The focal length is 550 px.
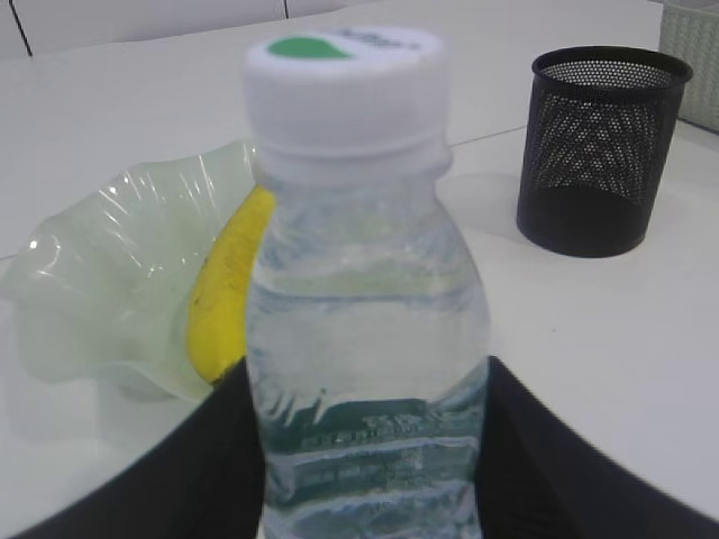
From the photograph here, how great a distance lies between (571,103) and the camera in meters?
0.294

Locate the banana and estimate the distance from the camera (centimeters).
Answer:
(225, 291), 24.0 centimeters

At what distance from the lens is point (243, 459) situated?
3.74 inches

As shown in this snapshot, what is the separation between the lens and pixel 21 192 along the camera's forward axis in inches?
17.70

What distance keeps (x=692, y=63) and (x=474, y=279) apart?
12.11 inches

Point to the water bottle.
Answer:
[370,327]

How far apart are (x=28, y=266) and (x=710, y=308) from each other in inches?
13.83

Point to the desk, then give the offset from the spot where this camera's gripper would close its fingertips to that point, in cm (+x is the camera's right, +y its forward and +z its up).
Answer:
(629,371), offset (12.5, 14.3, -2.5)

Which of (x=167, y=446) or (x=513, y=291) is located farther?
(x=513, y=291)

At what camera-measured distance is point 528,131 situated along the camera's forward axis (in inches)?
13.15

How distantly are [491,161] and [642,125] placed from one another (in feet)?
0.549

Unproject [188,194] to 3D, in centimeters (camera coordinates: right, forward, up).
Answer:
(-10.9, 35.1, 3.6)

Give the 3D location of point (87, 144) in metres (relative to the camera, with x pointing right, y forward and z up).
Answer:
(-0.257, 0.524, 0.101)

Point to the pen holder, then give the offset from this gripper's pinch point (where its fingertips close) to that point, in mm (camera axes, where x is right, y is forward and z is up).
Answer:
(601, 146), offset (128, 179, 88)

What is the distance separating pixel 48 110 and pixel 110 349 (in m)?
0.446

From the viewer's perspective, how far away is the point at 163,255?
33.5cm

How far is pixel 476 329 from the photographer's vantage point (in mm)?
288

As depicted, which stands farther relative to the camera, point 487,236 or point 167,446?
point 487,236

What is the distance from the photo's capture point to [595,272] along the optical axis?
0.326 m

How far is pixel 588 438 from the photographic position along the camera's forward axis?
0.771 feet

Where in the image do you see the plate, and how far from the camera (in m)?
[100, 282], 0.299 m

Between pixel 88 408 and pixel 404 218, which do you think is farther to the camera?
pixel 404 218
